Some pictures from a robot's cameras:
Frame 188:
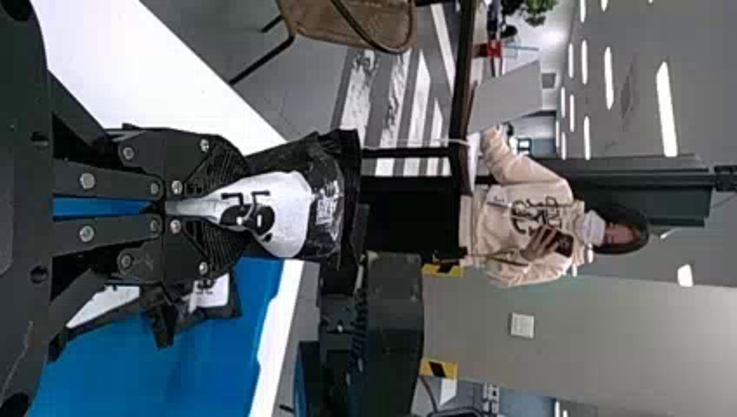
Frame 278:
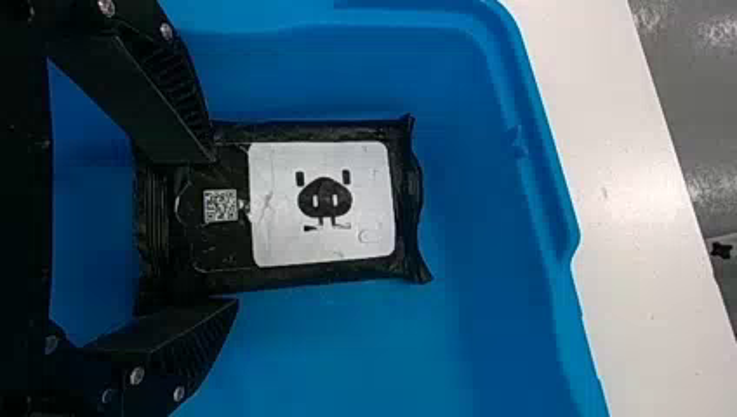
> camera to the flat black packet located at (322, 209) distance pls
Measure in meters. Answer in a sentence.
From the viewpoint of this photo, the flat black packet located at (322, 209) is 0.20 meters away.
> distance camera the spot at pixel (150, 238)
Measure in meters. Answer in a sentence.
From the lens, the spot at pixel (150, 238) is about 0.17 meters away.
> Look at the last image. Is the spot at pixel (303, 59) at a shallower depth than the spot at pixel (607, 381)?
yes
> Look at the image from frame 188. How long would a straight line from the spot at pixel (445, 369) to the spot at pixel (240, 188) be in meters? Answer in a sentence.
Measured in 3D, the distance from the spot at pixel (445, 369) to the spot at pixel (240, 188) is 2.51 meters.
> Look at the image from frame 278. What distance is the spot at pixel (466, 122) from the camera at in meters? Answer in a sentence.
The range from the camera to the spot at pixel (466, 122) is 0.19 meters.
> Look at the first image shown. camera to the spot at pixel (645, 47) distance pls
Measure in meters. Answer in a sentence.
The range from the camera to the spot at pixel (645, 47) is 4.79 meters.
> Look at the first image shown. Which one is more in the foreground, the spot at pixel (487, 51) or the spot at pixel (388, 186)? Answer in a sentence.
Looking at the spot at pixel (487, 51) and the spot at pixel (388, 186), the camera sits closer to the spot at pixel (487, 51).
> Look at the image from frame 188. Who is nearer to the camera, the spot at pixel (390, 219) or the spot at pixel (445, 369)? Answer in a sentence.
The nearer to the camera, of the spot at pixel (390, 219) and the spot at pixel (445, 369), is the spot at pixel (390, 219).
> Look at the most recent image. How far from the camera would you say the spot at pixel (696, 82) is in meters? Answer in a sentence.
The distance from the camera to the spot at pixel (696, 82) is 1.51 meters.
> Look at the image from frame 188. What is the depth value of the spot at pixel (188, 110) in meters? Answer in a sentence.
The camera is separated from the spot at pixel (188, 110) by 0.45 meters.
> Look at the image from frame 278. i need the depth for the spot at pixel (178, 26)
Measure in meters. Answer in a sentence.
The depth of the spot at pixel (178, 26) is 0.13 meters.
